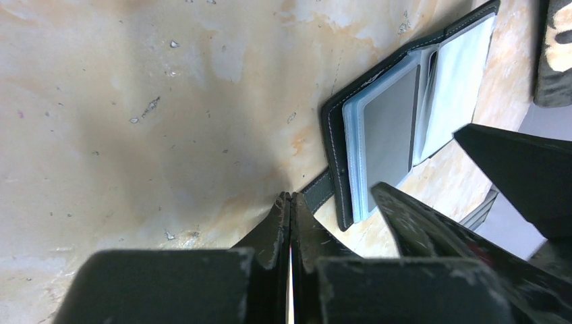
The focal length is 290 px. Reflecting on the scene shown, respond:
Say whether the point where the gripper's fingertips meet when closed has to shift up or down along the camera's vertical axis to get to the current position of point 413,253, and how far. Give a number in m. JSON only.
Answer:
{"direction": "down", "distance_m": 0.024}

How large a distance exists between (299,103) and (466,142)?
11.5 cm

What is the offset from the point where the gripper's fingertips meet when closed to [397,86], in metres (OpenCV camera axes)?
(0.059, -0.061, 0.011)

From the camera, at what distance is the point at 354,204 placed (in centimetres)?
18.6

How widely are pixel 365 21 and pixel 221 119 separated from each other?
3.35 inches

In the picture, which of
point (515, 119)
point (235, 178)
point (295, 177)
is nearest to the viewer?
point (235, 178)

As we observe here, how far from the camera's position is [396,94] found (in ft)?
0.531

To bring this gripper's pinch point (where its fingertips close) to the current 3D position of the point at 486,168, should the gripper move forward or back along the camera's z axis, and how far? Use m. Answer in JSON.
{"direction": "forward", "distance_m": 0.026}

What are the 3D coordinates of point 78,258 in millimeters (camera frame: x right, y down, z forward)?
(-70, 32, 95)

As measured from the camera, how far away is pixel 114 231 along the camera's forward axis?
0.327ft

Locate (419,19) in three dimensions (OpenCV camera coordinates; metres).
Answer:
(0.074, -0.082, 0.167)

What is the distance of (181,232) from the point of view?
11.8 centimetres

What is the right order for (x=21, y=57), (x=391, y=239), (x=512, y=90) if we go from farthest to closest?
1. (x=512, y=90)
2. (x=391, y=239)
3. (x=21, y=57)

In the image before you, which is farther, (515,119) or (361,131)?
(515,119)

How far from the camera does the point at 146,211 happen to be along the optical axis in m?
0.104

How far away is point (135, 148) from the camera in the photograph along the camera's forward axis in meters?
0.093

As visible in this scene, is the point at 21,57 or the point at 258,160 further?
the point at 258,160

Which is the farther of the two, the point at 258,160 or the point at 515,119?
the point at 515,119

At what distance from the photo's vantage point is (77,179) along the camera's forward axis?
85 mm

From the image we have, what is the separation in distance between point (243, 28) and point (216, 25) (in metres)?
0.010

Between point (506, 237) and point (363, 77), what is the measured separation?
2.162ft

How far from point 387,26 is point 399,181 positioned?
0.110 metres

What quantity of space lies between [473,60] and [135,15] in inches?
8.36

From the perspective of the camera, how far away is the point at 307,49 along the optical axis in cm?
12.2

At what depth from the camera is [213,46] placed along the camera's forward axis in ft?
0.315

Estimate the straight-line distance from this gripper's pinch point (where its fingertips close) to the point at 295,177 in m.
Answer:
0.012

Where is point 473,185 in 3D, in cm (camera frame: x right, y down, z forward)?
(27.4, 3.6, 43.4)
